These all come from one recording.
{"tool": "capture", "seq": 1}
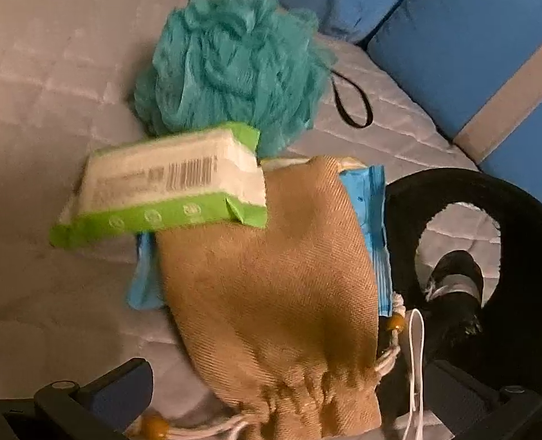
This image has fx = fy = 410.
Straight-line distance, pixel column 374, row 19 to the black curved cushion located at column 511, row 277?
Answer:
15.4 inches
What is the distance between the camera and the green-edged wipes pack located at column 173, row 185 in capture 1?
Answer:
7.5 inches
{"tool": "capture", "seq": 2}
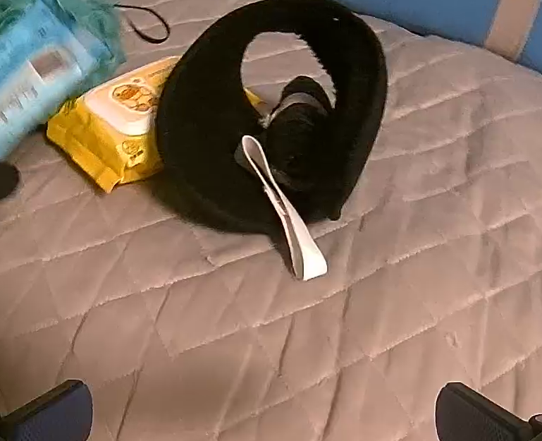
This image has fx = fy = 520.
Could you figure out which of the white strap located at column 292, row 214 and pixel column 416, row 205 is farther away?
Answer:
pixel column 416, row 205
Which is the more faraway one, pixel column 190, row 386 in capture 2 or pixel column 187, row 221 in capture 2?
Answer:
pixel column 187, row 221 in capture 2
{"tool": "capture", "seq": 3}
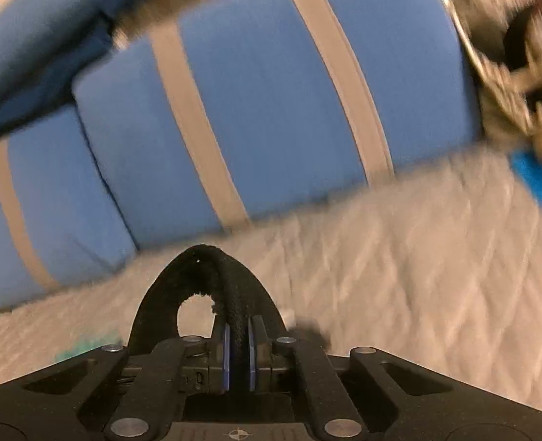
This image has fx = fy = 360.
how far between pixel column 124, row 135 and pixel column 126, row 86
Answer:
3.0 inches
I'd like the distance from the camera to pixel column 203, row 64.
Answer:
18.2 inches
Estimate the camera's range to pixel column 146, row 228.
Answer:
22.7 inches
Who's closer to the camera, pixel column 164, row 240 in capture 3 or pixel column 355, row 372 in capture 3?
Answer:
pixel column 355, row 372 in capture 3
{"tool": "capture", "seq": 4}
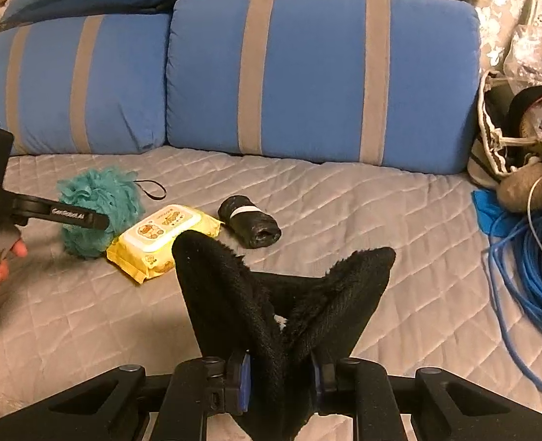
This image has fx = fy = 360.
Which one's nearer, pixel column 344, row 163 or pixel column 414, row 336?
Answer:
pixel column 414, row 336
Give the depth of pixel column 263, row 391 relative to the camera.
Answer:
4.2 inches
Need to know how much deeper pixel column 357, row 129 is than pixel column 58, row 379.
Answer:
12.5 inches
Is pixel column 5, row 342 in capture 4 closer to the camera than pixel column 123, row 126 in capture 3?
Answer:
yes
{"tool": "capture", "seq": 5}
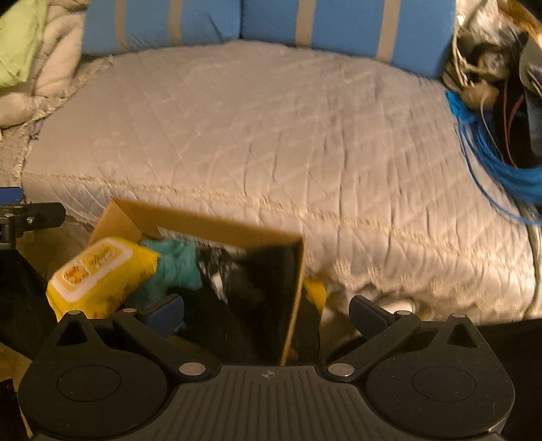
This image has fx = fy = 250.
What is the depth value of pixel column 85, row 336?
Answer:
2.4 inches
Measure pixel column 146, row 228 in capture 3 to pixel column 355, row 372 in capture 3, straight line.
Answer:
21.3 inches
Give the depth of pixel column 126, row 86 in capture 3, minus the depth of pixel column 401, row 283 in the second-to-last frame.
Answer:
3.1 inches
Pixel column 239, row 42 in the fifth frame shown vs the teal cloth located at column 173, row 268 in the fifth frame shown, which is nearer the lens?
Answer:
the teal cloth located at column 173, row 268 in the fifth frame shown
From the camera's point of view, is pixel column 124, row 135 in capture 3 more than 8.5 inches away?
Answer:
yes
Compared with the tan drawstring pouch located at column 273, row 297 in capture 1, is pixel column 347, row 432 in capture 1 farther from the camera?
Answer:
no
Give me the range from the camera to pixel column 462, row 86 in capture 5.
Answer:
16.9 inches
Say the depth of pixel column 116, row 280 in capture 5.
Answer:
8.8 inches
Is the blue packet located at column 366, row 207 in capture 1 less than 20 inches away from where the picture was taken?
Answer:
yes
